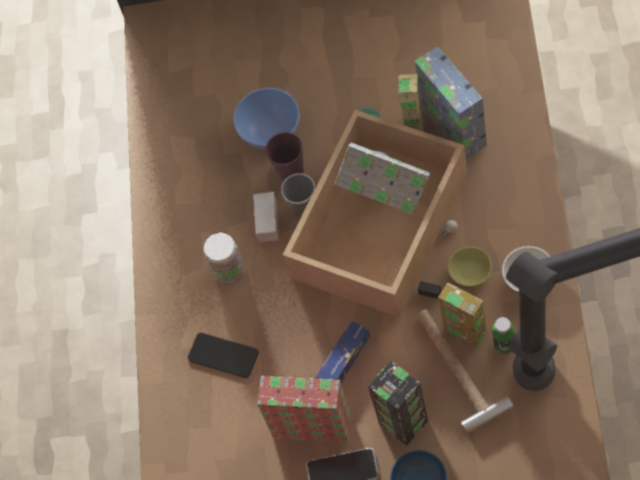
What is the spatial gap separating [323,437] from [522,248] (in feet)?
1.933

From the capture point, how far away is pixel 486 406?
3.527m

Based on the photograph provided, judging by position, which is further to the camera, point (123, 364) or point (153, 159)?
point (123, 364)

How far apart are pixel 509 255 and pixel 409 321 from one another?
0.840 feet

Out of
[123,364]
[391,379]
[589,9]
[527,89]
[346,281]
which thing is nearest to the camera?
[391,379]

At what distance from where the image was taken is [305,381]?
341.4 cm

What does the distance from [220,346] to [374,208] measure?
0.462 metres

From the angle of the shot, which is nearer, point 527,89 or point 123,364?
point 527,89

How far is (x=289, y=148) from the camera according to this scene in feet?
12.565

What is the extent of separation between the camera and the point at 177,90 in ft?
13.119

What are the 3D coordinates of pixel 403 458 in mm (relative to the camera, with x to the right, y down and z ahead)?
(171, 448, 3502)

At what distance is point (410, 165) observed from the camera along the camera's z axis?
150.59 inches

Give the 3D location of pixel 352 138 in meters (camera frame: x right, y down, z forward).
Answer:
(0.072, -0.225, 3.783)

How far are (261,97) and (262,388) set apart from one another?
795 millimetres

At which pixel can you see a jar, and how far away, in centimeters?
(224,259), 364.7 centimeters

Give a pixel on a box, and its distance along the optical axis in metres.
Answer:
[451,101], 3.648 metres

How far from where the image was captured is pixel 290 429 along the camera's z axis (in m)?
3.521

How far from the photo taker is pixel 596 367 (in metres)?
4.436

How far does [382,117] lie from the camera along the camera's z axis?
3893 millimetres
